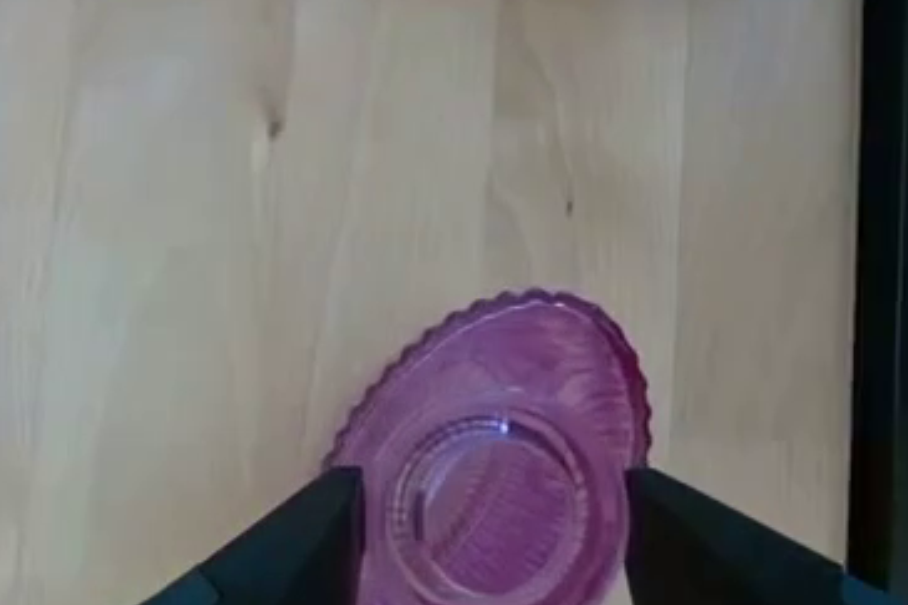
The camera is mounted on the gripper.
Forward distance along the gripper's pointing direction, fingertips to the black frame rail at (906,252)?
9.5 centimetres

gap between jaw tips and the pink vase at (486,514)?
0.3 centimetres

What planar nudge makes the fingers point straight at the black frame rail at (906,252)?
10.9 centimetres to the right; 1.4 centimetres up

